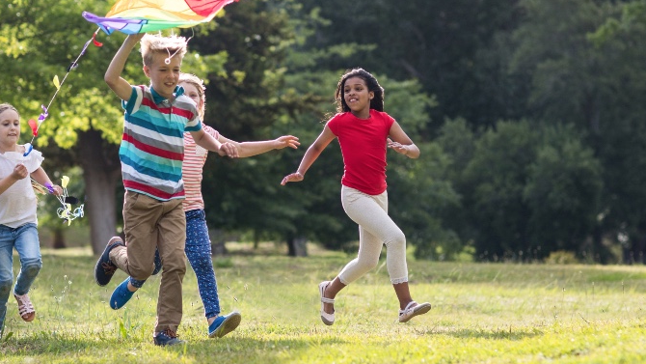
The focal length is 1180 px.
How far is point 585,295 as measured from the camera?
13958 millimetres

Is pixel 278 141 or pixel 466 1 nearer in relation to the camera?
pixel 278 141

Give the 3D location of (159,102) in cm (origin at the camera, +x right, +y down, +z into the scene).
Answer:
(-119, -58, 859)

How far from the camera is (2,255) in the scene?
9509mm

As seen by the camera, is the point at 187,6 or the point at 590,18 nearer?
the point at 187,6

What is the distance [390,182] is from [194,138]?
31445 millimetres

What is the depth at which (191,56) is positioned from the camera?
26.8m

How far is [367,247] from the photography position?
1003 cm

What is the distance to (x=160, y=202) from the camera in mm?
8702

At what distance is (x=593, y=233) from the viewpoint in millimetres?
46270

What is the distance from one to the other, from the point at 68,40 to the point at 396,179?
16811 mm

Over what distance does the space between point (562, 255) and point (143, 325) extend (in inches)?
864

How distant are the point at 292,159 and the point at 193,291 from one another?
2252 cm

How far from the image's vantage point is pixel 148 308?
11789mm

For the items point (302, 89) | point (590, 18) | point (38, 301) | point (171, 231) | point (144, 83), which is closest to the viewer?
point (171, 231)

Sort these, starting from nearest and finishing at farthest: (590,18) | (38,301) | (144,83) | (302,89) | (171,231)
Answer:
(171,231) → (38,301) → (144,83) → (302,89) → (590,18)

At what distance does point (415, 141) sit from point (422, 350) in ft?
113

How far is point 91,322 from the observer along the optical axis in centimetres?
1073

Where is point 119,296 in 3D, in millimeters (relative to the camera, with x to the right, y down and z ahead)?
(-1672, 941, 9664)

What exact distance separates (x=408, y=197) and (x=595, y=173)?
23.8 feet

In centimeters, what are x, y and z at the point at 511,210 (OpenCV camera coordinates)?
(718, 110, 4559)

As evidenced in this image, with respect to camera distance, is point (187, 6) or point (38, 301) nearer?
point (187, 6)

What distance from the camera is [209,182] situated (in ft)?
108
